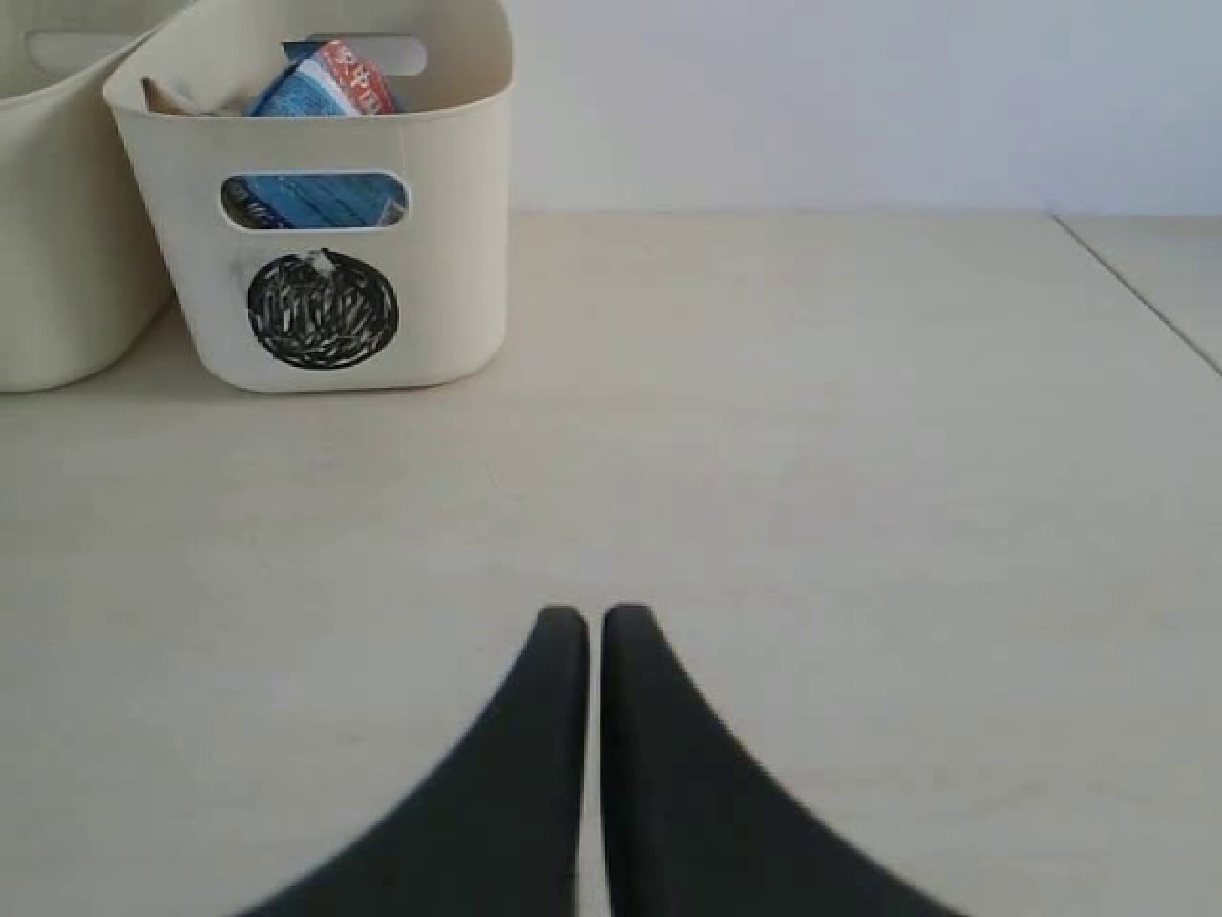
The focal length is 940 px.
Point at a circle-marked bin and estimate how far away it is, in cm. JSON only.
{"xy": [396, 306], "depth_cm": 44.1}
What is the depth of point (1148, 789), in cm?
30.0
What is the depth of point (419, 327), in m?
0.451
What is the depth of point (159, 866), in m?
0.274
